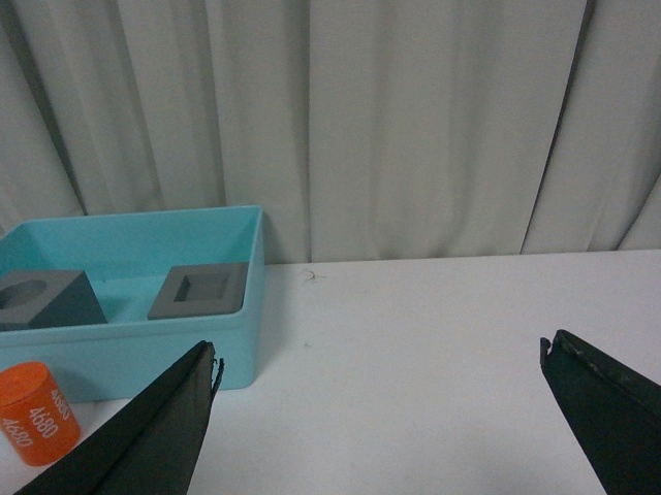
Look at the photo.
Toward the recessed cube at column 193, row 289: must the orange cylinder shift left or right in the frame?
Answer: Right
quick one: in the image, would the orange cylinder go down or up to get to the recessed cube at column 193, row 289?
Answer: Up
